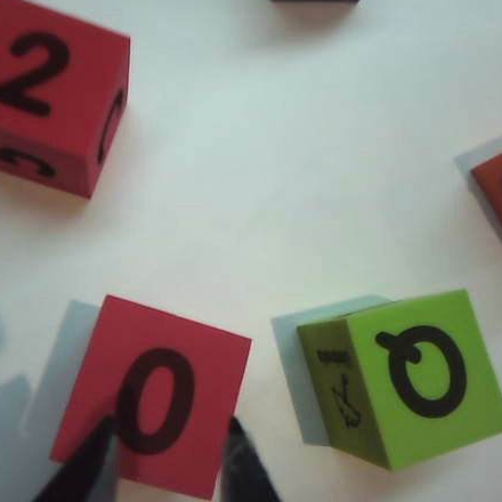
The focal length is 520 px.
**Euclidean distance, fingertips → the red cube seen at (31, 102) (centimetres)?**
12.7 cm

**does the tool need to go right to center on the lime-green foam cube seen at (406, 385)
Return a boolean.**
true

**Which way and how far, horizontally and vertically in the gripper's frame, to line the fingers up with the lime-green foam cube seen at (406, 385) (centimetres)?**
7.2 cm to the right and 5.4 cm down

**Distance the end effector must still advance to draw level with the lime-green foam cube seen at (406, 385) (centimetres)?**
6.6 cm

